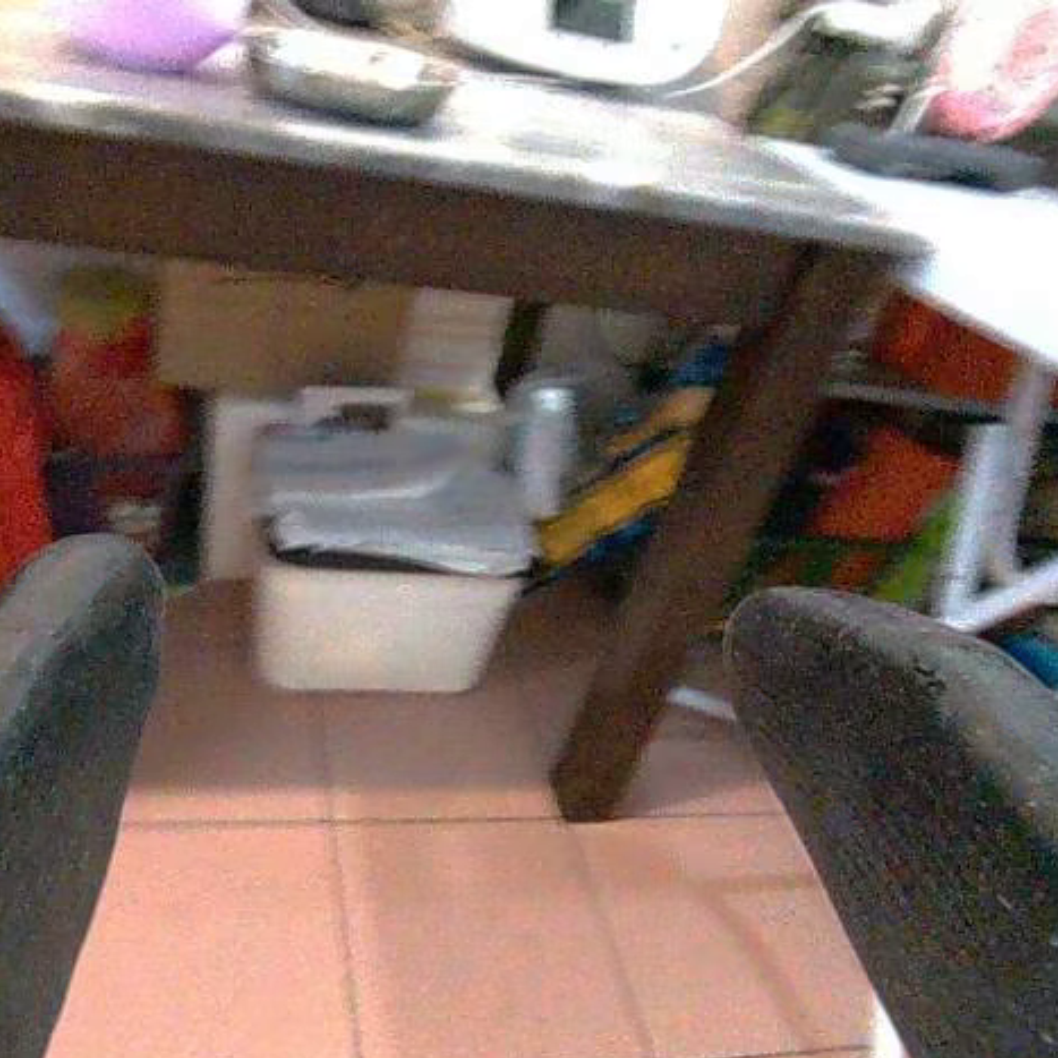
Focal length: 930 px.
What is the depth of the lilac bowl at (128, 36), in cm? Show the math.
Real size: about 10.4 cm
Endpoints: (71, 36), (232, 36)
Apparent size = 232 - 71 = 161 px
Distance = focal length * real size / apparent size = 930 * 10.4 / 161 = 60.1 cm
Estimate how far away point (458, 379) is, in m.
1.249
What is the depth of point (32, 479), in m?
0.834
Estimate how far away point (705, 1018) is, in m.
0.920
